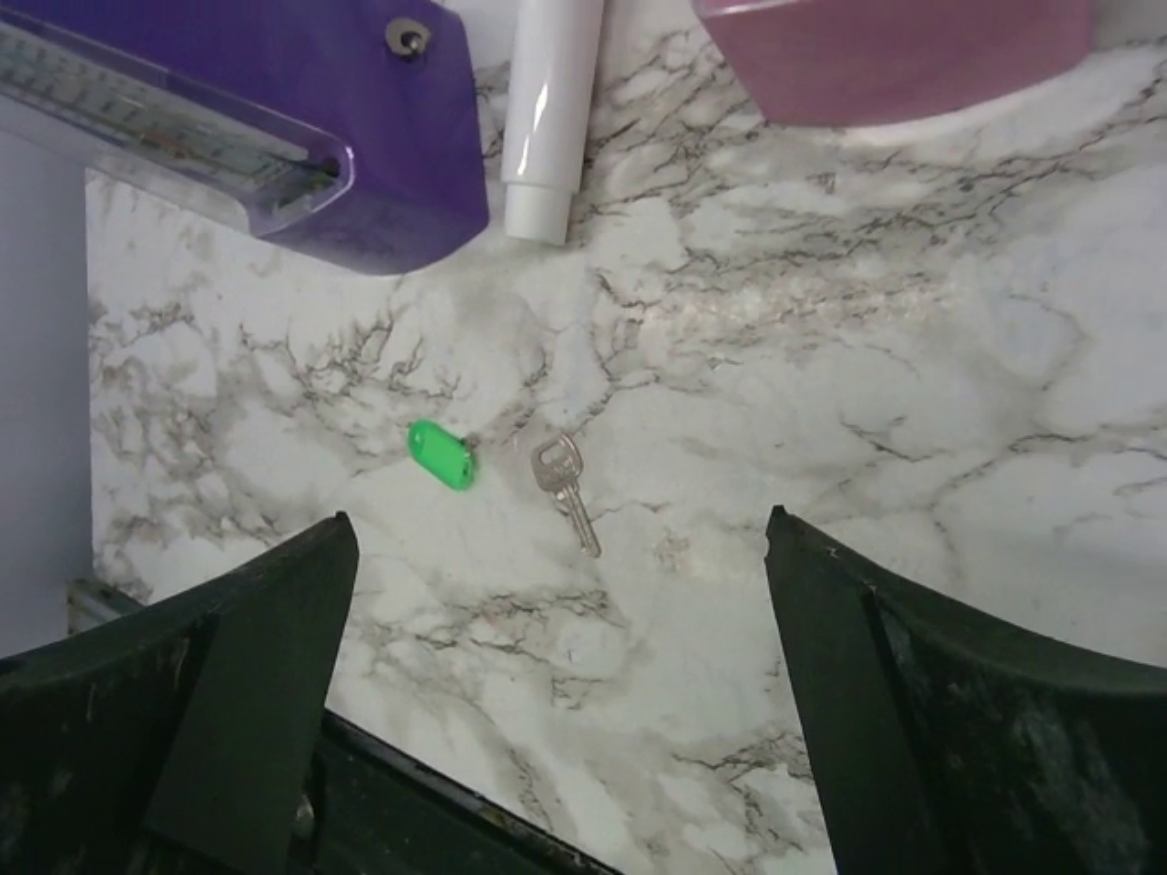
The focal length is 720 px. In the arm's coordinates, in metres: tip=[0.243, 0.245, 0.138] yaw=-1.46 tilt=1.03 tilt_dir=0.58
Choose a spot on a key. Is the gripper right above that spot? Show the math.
Key: pixel (557, 463)
Going straight down, the gripper lands at: (784, 495)
Offset right in the image ~ -0.099 m
Offset up in the image ~ 0.010 m
Image right, in the arm's axes = (cos(yaw), sin(yaw)) = (cos(-1.46), sin(-1.46)) = (0.111, -0.994)
Image up, in the arm's axes = (-sin(yaw), cos(yaw)) = (0.994, 0.111)
Move = offset right * image right + offset up * image up = -0.099 * (0.111, -0.994) + 0.010 * (0.994, 0.111) = (-0.001, 0.100) m
New position = tip + move = (0.243, 0.245) + (-0.001, 0.100) = (0.242, 0.345) m
Distance to move = sqrt((-0.001)**2 + 0.100**2) = 0.100 m
Lined up (within 0.02 m)? 0.100 >= 0.02, so no
